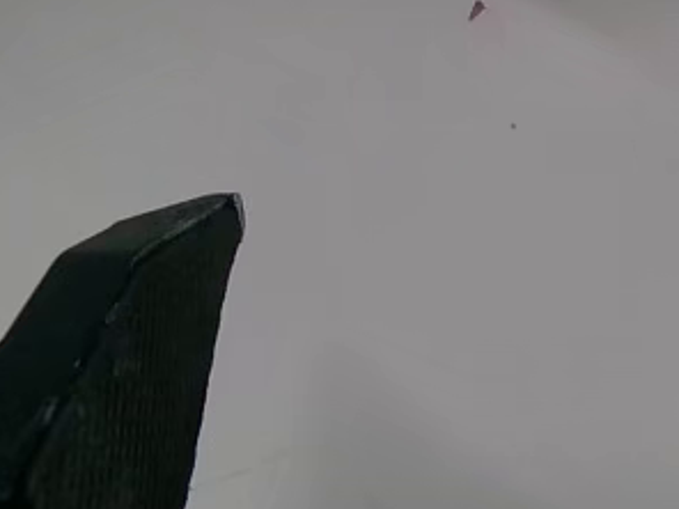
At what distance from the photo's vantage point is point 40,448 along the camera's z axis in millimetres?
64

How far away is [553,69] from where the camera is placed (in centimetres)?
19.6

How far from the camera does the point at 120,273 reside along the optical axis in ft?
0.25

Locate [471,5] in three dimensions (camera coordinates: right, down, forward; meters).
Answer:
(0.032, -0.060, 0.211)

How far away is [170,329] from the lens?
0.09 meters

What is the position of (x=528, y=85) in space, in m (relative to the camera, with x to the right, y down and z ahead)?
(0.042, -0.037, 0.196)

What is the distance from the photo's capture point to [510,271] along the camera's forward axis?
168 mm

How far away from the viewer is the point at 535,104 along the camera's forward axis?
0.19 metres

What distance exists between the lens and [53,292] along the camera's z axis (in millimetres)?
76

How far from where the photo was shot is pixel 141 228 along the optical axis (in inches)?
3.52

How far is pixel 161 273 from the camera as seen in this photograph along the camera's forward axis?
82 millimetres
